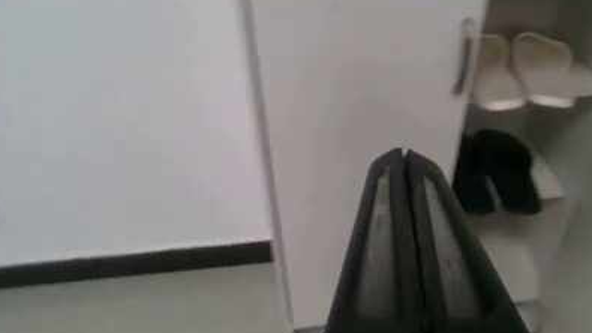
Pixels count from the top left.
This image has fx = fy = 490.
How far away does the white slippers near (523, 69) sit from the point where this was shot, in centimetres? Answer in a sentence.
The depth of the white slippers near (523, 69) is 74.3 cm.
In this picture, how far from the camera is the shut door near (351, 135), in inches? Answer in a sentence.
The shut door near (351, 135) lies at roughly 25.9 in from the camera.
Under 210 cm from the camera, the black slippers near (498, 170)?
yep
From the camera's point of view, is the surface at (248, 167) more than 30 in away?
yep
